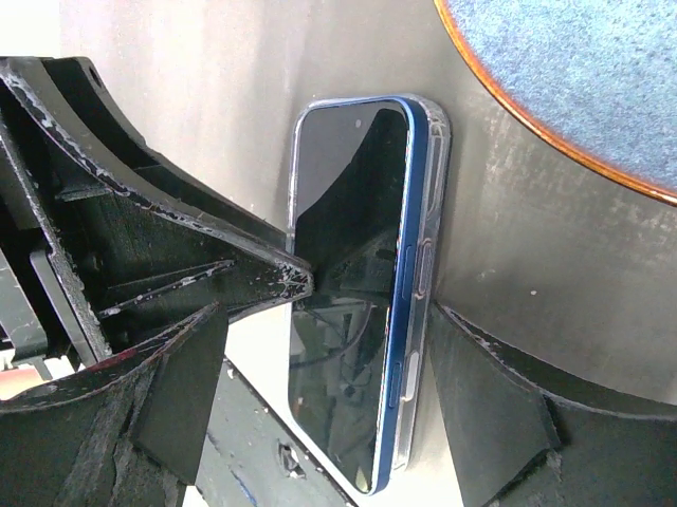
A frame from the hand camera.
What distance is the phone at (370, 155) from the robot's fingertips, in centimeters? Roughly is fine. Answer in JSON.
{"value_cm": 6}
